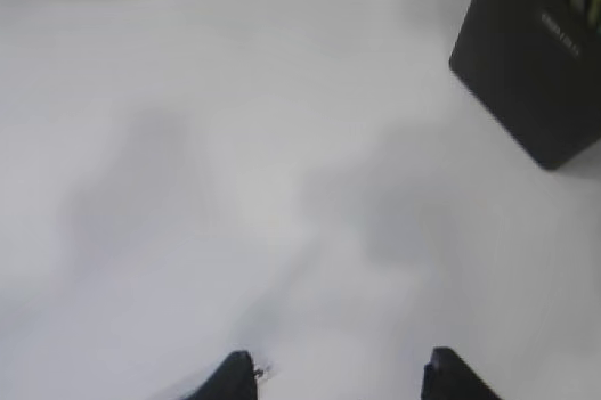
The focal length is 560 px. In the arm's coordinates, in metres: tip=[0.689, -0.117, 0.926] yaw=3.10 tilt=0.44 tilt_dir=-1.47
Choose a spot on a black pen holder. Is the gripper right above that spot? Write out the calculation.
Black pen holder: at (529, 58)
Going straight down, the gripper lands at: (350, 305)
Error right in the picture ~ 0.069 m
Error up in the picture ~ 0.097 m
Picture right, in the arm's axes = (cos(yaw), sin(yaw)) = (cos(3.10), sin(3.10)) = (-0.999, 0.042)
Picture up, in the arm's axes = (-sin(yaw), cos(yaw)) = (-0.042, -0.999)
Move = error right * picture right + error up * picture up = 0.069 * (-0.999, 0.042) + 0.097 * (-0.042, -0.999) = (-0.073, -0.094) m
Target = tip + move = (0.689, -0.117) + (-0.073, -0.094) = (0.616, -0.211) m
Length of the move = sqrt((-0.073)**2 + (-0.094)**2) = 0.119 m
Lined up (within 0.02 m)? 0.119 >= 0.02, so no
